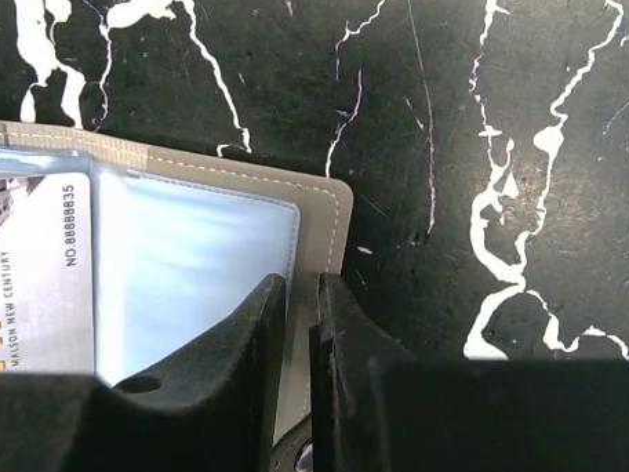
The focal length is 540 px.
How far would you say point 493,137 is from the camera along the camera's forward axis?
13.8cm

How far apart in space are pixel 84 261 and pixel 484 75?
0.122m

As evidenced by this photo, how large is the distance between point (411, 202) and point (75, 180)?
0.093m

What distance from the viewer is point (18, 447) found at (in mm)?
31

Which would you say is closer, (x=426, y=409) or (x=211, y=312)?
(x=426, y=409)

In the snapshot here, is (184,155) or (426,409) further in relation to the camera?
(184,155)

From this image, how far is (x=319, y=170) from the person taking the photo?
150 millimetres

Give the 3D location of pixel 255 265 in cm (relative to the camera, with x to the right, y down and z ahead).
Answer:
(-1.7, 0.8, 15.7)

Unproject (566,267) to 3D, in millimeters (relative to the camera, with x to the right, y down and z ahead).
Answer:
(70, 9, 148)

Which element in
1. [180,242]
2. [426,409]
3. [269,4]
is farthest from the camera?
[180,242]

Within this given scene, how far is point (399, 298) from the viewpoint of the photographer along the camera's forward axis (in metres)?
0.160

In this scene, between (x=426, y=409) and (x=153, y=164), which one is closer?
(x=426, y=409)

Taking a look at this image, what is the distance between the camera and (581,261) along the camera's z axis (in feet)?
0.480

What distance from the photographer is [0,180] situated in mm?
143

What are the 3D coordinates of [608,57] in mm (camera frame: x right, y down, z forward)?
(71, -43, 127)

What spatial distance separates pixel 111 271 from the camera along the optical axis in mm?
163

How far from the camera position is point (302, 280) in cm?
15.9

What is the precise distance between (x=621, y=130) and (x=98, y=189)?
5.55 inches

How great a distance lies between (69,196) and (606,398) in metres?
0.148

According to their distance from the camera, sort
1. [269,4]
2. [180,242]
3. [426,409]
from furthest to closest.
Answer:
[180,242] → [269,4] → [426,409]

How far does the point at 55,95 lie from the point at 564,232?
0.147 meters

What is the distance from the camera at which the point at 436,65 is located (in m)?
0.134

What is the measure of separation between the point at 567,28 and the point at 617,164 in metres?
0.037
